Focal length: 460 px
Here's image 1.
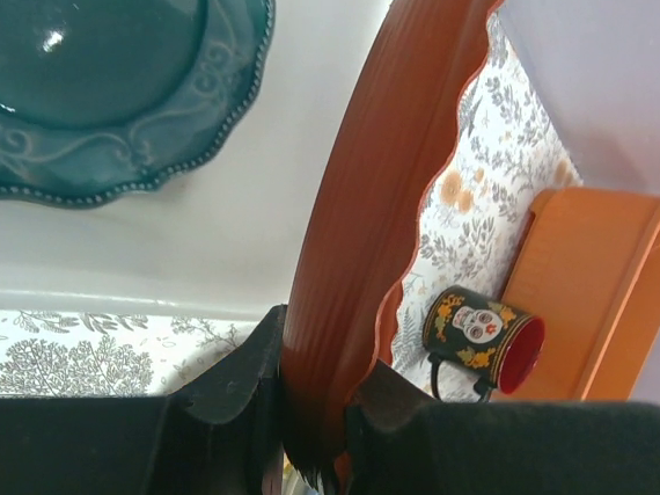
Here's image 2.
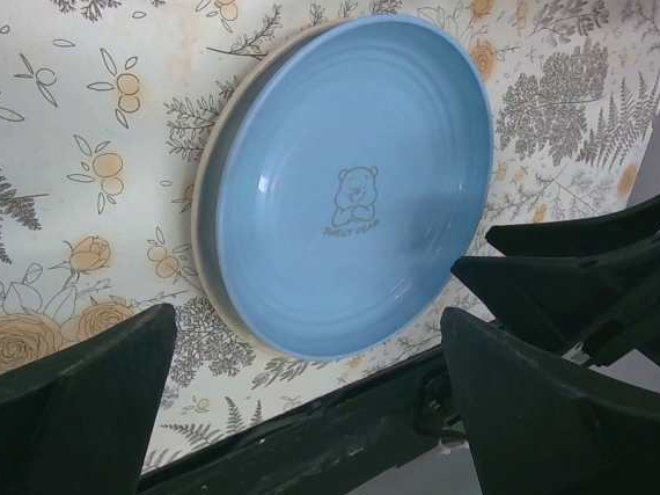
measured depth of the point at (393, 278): 32 centimetres
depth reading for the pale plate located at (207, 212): 22 centimetres
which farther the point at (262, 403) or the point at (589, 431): the point at (262, 403)
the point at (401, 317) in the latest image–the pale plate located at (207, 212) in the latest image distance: 16 centimetres
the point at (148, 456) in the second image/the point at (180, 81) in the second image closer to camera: the point at (180, 81) in the second image
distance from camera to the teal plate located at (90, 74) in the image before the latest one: 21 centimetres
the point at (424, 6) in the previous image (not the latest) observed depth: 8 centimetres
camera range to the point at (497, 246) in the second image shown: 34 centimetres
